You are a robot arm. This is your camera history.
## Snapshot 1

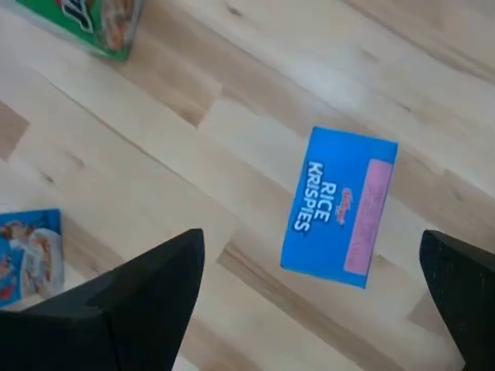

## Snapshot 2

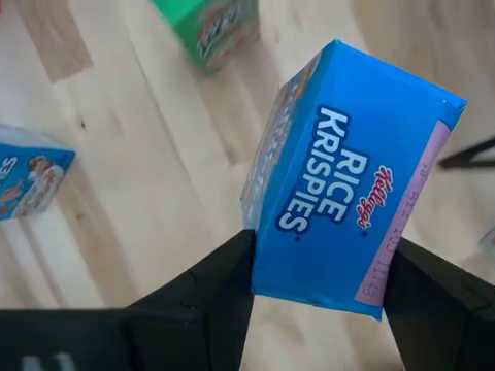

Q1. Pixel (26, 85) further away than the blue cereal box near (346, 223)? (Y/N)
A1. Y

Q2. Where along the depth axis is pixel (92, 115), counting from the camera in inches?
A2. about 14.1 inches

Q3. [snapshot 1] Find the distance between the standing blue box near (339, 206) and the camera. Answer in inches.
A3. about 5.9 inches

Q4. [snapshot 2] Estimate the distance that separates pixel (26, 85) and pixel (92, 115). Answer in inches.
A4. about 2.8 inches

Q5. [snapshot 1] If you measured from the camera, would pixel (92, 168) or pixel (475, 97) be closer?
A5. pixel (475, 97)

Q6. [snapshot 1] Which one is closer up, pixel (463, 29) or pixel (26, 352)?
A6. pixel (26, 352)

